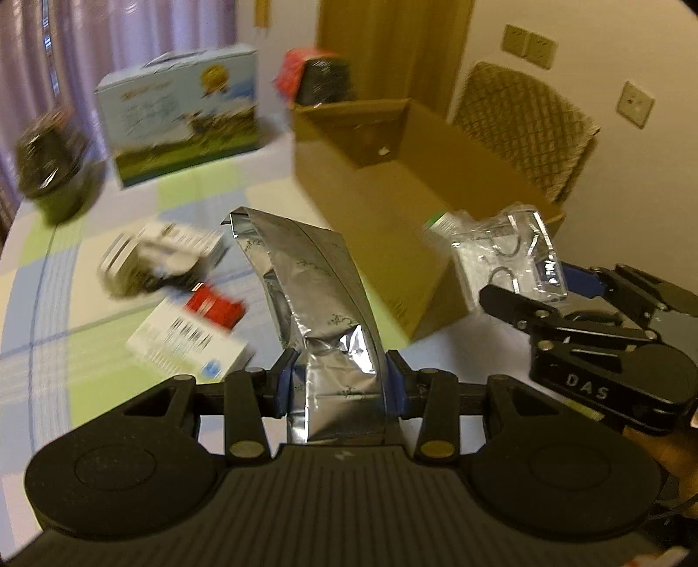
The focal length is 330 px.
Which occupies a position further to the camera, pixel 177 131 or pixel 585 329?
pixel 177 131

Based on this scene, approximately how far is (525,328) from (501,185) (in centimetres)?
31.3

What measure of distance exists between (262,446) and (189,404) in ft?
0.101

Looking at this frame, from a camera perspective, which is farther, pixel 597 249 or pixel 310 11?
pixel 597 249

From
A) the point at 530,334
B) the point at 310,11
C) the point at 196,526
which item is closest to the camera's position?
the point at 196,526

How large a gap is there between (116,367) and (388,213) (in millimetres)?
330

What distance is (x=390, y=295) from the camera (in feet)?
1.142

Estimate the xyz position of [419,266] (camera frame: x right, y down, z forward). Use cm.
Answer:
(6.7, -0.9, 28.0)

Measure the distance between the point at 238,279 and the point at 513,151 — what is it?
2.528ft

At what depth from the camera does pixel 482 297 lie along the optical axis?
0.589ft

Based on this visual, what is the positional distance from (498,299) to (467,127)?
2.834ft

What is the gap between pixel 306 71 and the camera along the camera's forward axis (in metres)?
0.487

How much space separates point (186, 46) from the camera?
0.984 metres

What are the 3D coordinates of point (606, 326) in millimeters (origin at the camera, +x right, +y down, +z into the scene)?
(123, 23, 114)

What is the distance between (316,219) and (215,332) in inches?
8.98

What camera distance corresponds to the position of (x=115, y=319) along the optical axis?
0.320 metres

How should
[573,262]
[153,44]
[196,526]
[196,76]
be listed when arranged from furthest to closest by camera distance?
1. [153,44]
2. [573,262]
3. [196,76]
4. [196,526]

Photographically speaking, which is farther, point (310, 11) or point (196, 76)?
point (310, 11)

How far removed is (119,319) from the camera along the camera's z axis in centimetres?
32.1

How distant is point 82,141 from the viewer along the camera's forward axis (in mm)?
414

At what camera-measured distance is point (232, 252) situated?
0.407m

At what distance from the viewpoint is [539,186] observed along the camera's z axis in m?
0.704

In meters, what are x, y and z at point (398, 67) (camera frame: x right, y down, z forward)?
(0.154, -0.578, 0.754)
